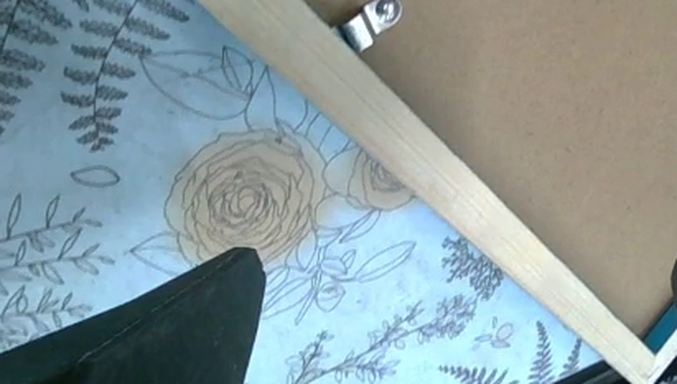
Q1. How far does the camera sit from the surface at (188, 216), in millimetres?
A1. Approx. 179 millimetres.

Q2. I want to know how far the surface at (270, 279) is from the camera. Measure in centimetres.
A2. Approx. 19.7 centimetres.

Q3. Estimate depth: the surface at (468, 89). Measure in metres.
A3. Approx. 0.187 metres.

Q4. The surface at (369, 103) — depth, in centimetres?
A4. Approx. 16.6 centimetres.

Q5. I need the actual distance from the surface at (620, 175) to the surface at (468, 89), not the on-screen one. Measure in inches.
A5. Approx. 3.0 inches.

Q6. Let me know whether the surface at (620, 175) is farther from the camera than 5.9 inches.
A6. Yes.

